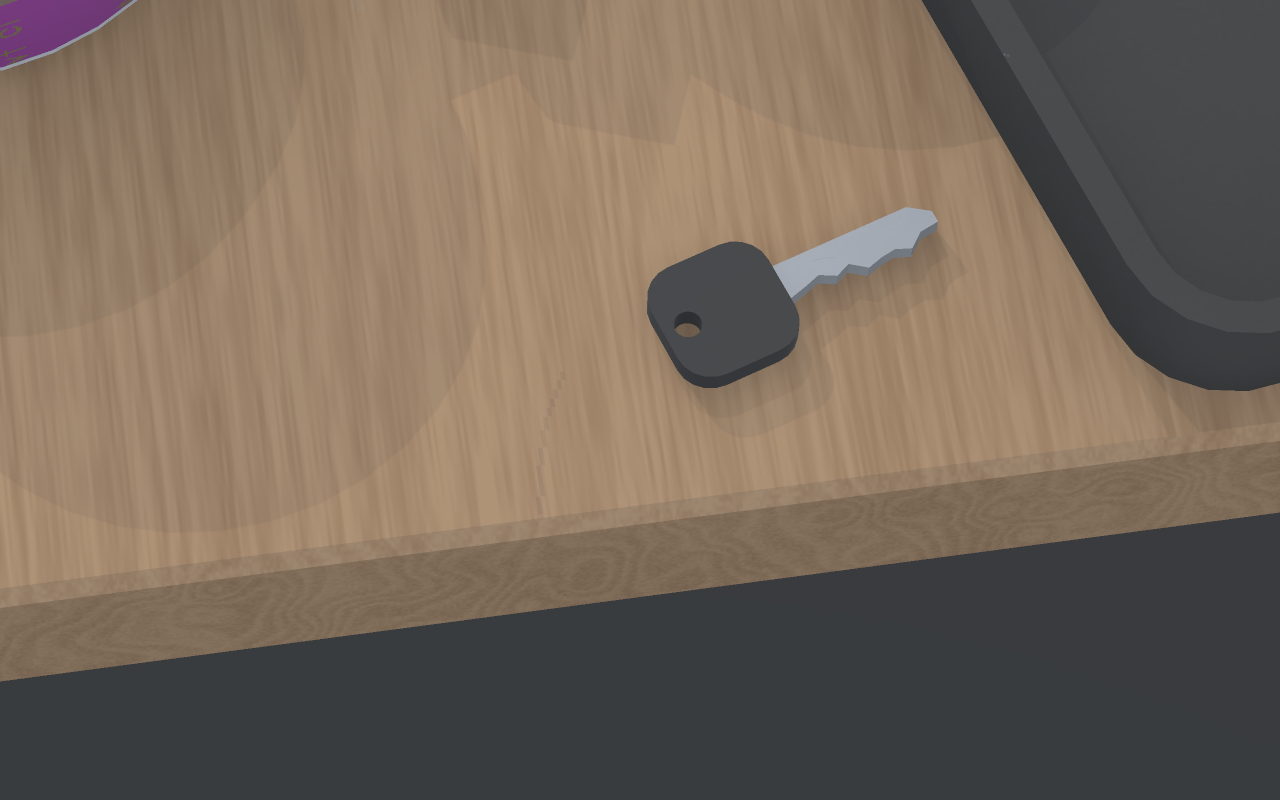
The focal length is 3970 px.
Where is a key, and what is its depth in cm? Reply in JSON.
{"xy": [762, 296], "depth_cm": 55.6}
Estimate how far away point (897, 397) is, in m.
0.55
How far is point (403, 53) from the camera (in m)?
0.58
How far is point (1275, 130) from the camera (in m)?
0.57
